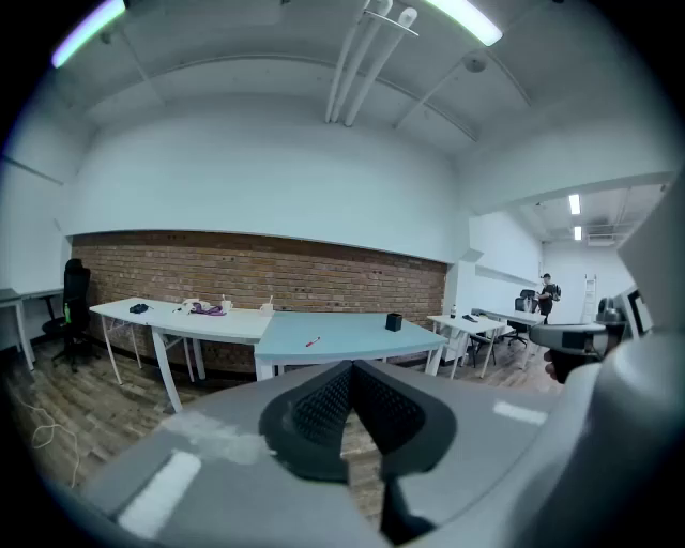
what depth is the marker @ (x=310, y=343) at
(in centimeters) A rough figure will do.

Maybe 82cm.

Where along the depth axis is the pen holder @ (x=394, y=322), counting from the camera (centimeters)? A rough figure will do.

It's roughly 108cm from the lens.

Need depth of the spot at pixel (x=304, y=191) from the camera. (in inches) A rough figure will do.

49in.

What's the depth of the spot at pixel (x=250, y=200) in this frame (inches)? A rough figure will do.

About 45in.

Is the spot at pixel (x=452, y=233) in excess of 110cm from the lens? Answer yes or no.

yes

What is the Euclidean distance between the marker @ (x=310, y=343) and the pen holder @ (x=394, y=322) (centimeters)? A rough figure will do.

Approximately 59cm.

